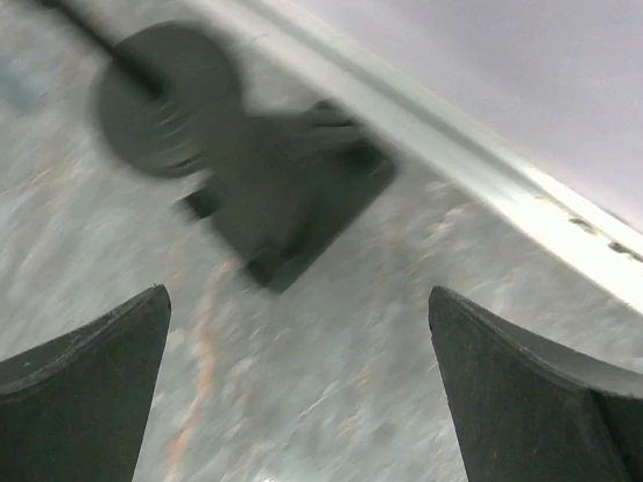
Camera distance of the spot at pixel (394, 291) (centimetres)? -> 27.1 centimetres
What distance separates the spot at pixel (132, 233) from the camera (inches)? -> 12.0 inches
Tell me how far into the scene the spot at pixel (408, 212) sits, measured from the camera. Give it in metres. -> 0.277 metres
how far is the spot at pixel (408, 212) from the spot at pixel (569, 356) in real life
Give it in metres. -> 0.190 metres
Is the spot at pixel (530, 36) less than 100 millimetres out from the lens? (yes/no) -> no
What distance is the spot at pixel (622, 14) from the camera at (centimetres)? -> 24.5 centimetres
